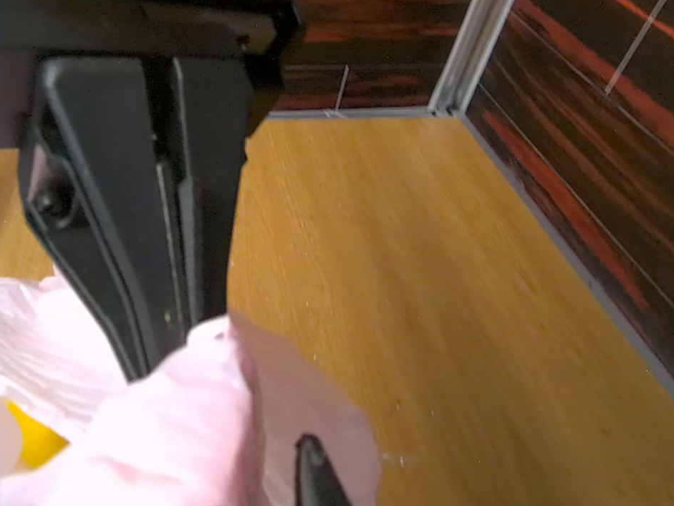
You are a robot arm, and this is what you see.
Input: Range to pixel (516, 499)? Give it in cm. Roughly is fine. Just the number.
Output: 44
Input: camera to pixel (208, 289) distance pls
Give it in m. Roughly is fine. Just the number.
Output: 0.10
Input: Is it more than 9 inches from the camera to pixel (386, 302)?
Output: Yes.
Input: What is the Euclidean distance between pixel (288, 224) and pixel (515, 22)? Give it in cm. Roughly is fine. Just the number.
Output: 44
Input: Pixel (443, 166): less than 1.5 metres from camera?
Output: Yes.
